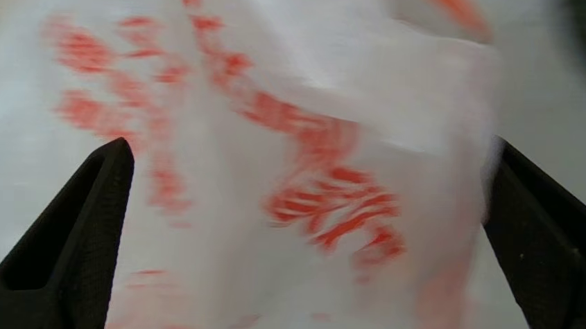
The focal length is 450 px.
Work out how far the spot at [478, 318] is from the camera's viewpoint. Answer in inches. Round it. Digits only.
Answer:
13
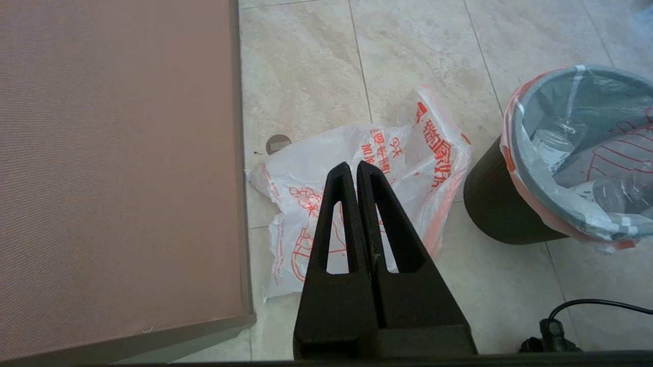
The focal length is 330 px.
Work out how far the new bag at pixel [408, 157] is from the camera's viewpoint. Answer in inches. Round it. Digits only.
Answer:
25
